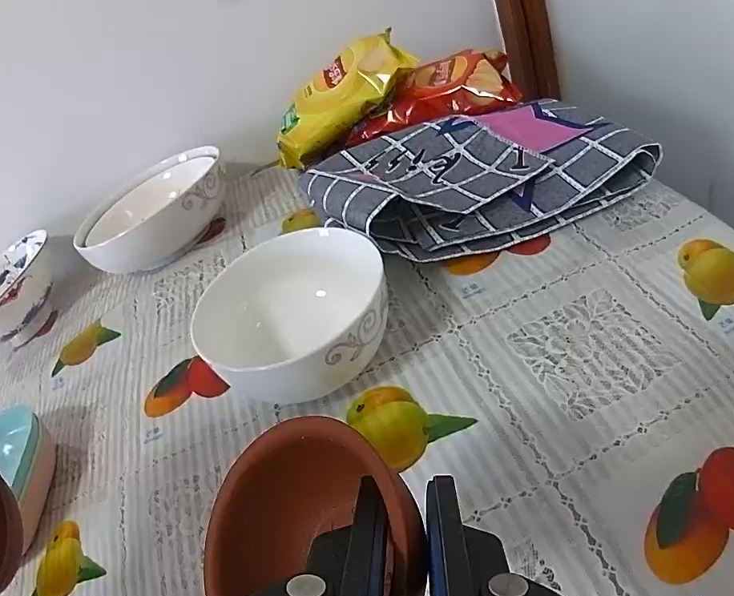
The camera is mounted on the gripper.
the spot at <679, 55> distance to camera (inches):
15.5
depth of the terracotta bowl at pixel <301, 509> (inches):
4.9
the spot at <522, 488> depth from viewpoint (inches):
8.4
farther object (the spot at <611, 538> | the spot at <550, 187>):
spot at <550, 187>
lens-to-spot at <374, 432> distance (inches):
10.5
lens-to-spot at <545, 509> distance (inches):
7.9
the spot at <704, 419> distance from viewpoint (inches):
8.0
